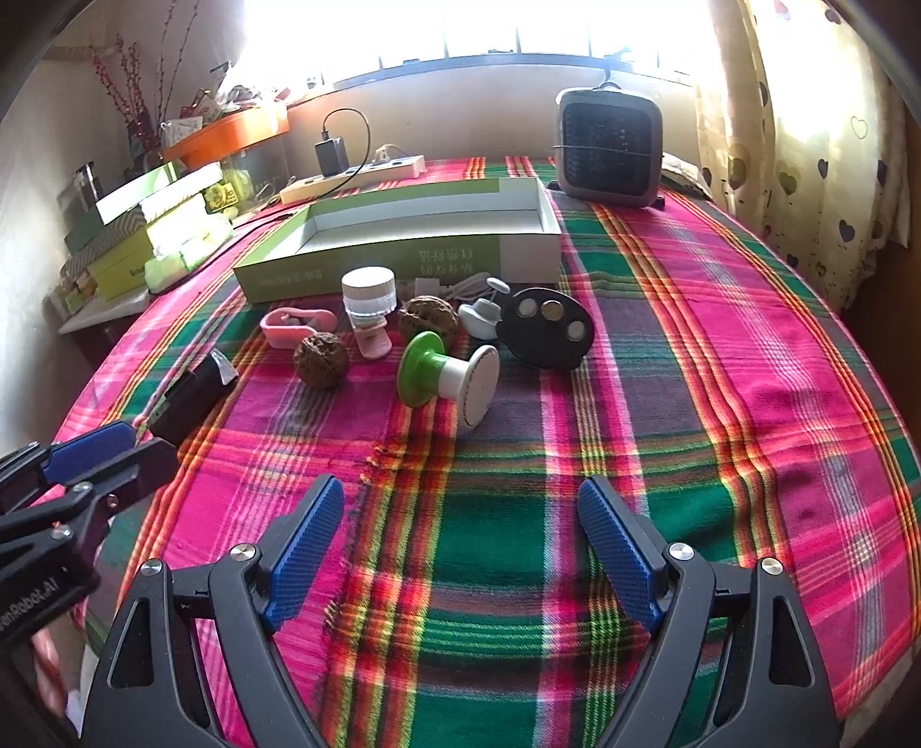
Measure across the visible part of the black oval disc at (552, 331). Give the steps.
Real span ≈ 4.6 cm
Opposite edges: (504, 307), (588, 350)
Apparent span = √((588 - 504)² + (350 - 307)²) = 94 px
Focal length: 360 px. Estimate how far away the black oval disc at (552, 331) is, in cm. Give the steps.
Depth = focal length × real span / apparent span = 360 × 4.6 / 94 = 17.6 cm
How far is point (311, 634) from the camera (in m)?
0.091
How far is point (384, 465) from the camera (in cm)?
13.7
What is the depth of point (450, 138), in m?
0.577
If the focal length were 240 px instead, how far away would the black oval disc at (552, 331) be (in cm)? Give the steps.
Depth = focal length × real span / apparent span = 240 × 4.6 / 94 = 11.7 cm
